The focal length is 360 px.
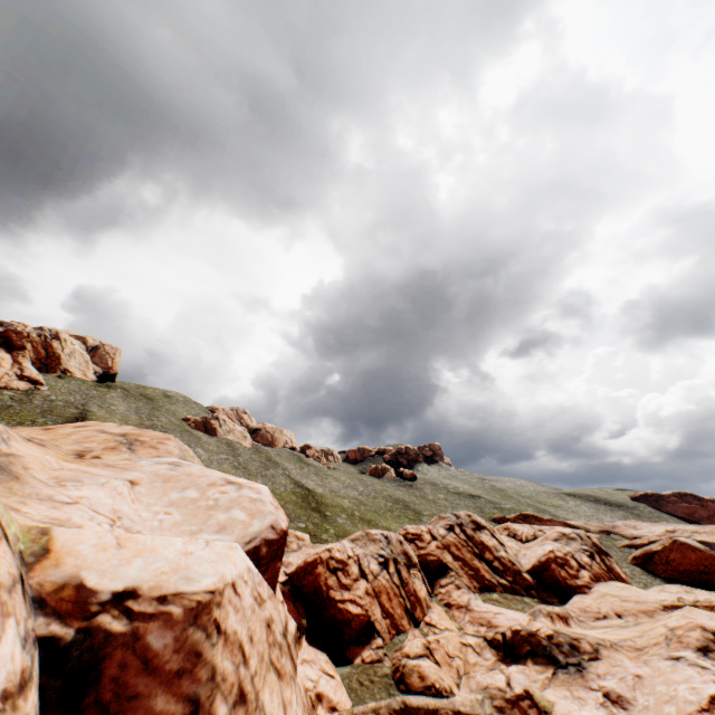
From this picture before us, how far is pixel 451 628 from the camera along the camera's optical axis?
32.3m

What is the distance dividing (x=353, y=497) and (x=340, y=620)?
41.9 m

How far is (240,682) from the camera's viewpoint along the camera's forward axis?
7.90 meters

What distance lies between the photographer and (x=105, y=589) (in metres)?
7.48

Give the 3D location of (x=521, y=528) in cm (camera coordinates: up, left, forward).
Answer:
(-2824, -2695, 5888)

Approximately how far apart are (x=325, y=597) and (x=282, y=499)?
3219cm

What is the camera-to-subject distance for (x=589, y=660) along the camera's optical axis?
90.1 ft

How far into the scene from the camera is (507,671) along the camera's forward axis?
26.4 metres

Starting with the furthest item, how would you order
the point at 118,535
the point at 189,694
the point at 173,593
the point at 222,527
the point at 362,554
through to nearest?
the point at 362,554
the point at 222,527
the point at 118,535
the point at 173,593
the point at 189,694

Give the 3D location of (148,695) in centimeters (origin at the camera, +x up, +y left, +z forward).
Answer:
(-629, 390, 665)

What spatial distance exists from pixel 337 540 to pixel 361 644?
21505mm

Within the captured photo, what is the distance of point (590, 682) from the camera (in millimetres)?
25375

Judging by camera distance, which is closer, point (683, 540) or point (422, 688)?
point (422, 688)

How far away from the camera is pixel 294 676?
33.1 feet

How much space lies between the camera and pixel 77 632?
6609mm

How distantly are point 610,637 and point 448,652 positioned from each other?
45.8ft

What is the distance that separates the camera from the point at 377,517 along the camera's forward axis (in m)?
61.7

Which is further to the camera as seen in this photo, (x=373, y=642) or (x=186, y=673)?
(x=373, y=642)

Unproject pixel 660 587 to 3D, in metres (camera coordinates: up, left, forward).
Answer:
(-26.83, -35.45, 41.78)

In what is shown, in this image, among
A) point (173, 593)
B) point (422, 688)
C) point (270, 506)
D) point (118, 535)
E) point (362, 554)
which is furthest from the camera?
point (362, 554)

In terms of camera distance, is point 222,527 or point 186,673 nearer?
point 186,673

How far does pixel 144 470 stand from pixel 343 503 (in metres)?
52.5

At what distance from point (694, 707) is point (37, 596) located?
3225 centimetres
